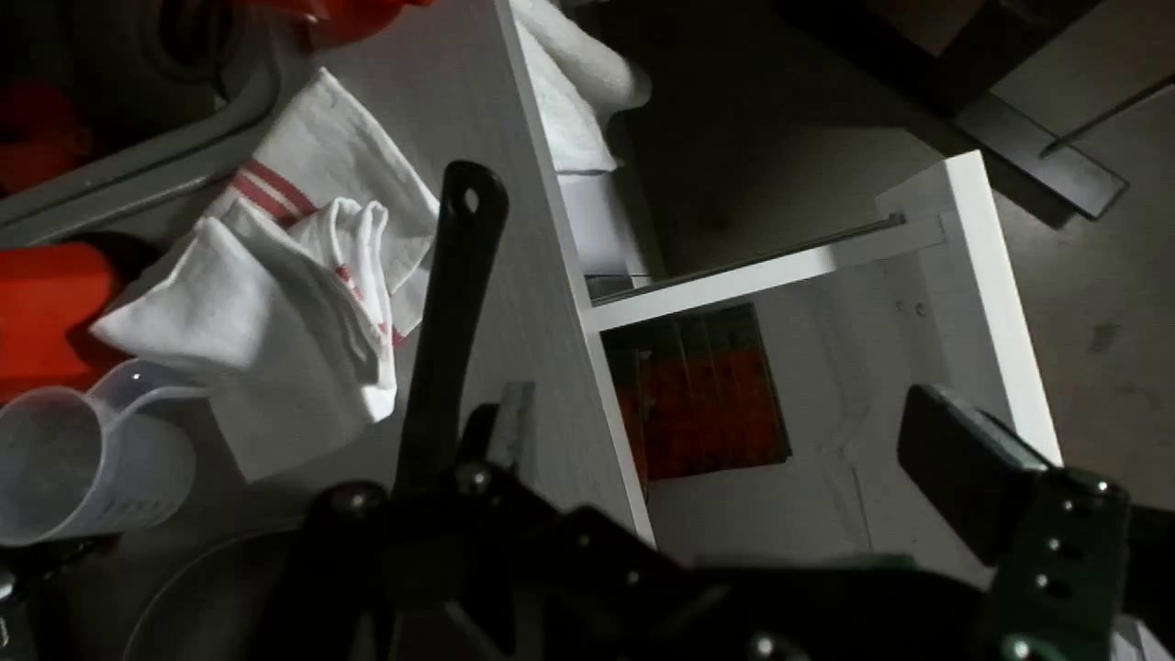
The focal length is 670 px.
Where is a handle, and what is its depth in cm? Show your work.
Pixel: (475, 203)
Edges: (420, 326), (474, 334)
Apparent size = √((474 − 420)² + (334 − 326)²) = 55 px
Actual size ≈ 2.4 cm
Depth = focal length × actual size / apparent size = 670 × 2.4 / 55 = 29.2 cm
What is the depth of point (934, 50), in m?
1.113
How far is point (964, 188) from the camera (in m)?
0.357
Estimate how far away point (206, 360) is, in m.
0.368
